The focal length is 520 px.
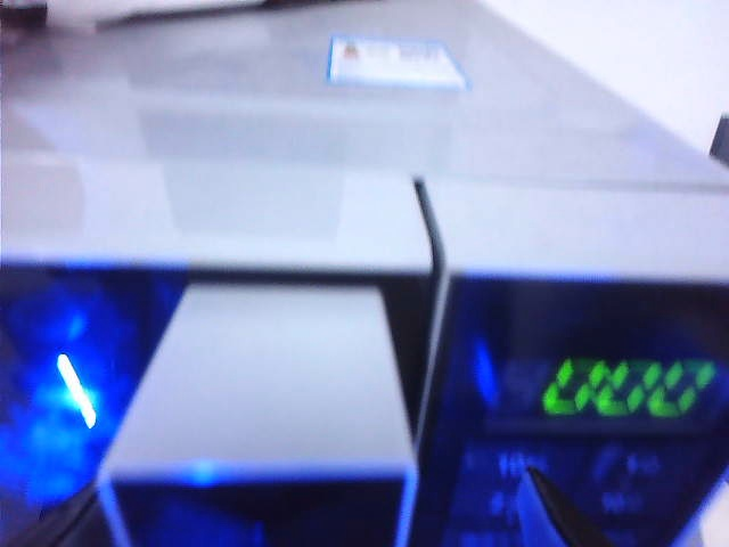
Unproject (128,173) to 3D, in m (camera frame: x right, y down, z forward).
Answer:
(-0.046, -0.019, 0.099)

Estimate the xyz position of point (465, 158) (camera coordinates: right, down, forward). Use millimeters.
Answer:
(21, -25, 115)

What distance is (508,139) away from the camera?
0.412ft

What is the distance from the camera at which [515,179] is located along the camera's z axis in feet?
0.353

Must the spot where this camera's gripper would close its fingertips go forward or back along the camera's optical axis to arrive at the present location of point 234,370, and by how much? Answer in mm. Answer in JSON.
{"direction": "back", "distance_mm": 27}

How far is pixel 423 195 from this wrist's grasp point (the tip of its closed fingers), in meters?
0.056

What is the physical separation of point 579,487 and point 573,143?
80mm

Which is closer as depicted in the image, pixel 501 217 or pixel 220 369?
pixel 220 369

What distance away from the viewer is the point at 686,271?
8.5 cm

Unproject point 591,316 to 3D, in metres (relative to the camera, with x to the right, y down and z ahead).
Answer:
(0.037, 0.007, 0.087)

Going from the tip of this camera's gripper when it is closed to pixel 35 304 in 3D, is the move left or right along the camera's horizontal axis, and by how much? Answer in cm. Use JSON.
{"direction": "left", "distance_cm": 4.3}

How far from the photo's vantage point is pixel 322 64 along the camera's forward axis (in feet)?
0.559

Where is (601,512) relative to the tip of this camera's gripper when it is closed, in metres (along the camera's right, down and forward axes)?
(0.063, 0.019, 0.025)

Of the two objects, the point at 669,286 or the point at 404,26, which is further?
the point at 404,26

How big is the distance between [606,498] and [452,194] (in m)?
0.078

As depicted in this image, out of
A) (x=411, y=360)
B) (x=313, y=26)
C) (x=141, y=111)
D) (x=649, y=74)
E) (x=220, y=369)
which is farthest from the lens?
(x=649, y=74)

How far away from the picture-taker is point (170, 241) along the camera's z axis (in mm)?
83

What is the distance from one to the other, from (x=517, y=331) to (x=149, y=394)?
2.27 inches

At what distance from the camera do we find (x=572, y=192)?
105mm

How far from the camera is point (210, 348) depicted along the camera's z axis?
0.237 ft

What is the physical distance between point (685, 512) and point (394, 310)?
3.69 inches

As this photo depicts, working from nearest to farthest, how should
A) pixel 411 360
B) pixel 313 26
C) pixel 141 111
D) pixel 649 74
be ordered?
pixel 411 360 < pixel 141 111 < pixel 313 26 < pixel 649 74

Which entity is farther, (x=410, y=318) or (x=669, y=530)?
(x=669, y=530)

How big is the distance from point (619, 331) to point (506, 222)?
0.027 meters

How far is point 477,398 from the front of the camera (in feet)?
0.321

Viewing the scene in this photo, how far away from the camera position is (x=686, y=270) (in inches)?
3.37

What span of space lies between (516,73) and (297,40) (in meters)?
0.082
